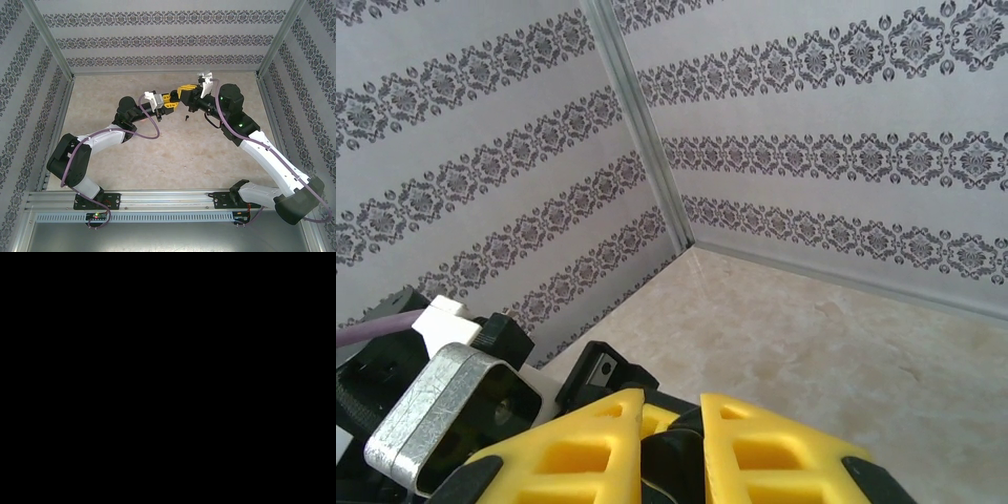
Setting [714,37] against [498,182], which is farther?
[498,182]

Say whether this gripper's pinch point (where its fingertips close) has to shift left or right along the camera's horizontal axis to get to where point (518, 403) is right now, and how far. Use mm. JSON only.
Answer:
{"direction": "left", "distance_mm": 55}

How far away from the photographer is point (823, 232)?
2.234ft

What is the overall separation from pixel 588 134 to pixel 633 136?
0.338 ft

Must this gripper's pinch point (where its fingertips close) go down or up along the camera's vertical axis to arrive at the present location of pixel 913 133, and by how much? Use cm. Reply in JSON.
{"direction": "up", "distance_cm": 18.4}

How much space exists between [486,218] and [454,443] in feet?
2.096

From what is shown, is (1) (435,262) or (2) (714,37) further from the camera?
(1) (435,262)

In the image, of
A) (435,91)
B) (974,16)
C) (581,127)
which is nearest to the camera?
(974,16)

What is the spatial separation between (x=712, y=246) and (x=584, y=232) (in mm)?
281

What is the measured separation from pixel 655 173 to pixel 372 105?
0.501 m

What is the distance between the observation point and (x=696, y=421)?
8.9 cm

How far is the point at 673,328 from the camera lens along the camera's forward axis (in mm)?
715

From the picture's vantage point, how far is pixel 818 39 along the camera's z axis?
511 millimetres

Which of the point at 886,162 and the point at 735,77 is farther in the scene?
the point at 735,77

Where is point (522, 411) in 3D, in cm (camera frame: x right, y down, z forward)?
(-5.4, 5.6, 14.8)

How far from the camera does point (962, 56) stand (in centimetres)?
41.7

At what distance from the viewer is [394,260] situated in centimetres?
62.3

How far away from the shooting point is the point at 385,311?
21.1 centimetres

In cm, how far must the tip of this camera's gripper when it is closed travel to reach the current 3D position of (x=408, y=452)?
8.3

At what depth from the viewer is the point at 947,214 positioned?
51.7cm

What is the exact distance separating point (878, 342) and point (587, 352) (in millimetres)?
478

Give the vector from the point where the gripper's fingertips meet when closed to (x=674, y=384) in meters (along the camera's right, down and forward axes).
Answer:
(0.003, 0.154, 0.517)

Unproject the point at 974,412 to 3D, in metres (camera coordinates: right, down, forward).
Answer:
(0.324, 0.167, 0.437)

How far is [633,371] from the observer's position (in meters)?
0.210

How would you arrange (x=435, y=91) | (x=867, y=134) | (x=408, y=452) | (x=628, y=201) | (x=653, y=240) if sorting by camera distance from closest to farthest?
(x=408, y=452) → (x=867, y=134) → (x=435, y=91) → (x=628, y=201) → (x=653, y=240)

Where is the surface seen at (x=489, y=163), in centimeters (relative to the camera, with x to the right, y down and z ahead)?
(-30.5, -15.5, 68.2)

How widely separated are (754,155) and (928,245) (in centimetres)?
29.7
